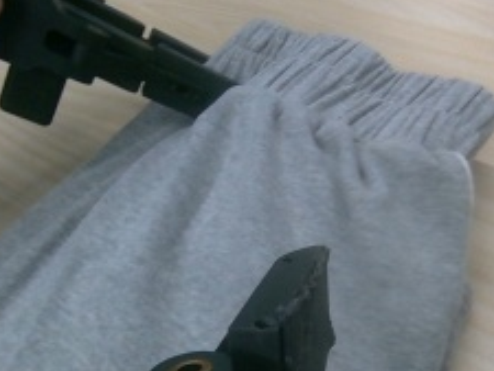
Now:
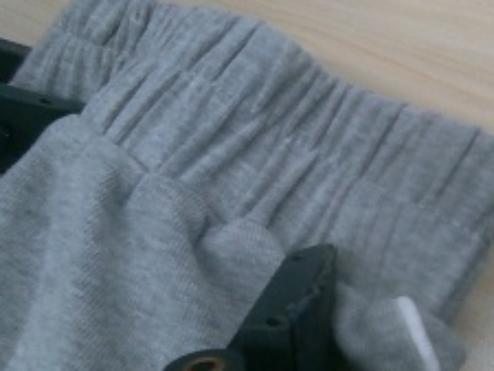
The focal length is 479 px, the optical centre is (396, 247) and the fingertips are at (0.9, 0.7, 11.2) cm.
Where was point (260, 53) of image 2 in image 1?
[358, 55]
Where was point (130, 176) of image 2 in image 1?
[282, 105]
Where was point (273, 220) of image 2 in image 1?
[352, 123]
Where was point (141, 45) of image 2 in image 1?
[280, 53]
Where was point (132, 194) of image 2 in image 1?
[283, 112]
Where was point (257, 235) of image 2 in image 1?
[343, 128]
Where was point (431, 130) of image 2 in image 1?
[456, 83]
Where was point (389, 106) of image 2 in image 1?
[429, 76]
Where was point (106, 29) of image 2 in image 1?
[260, 44]
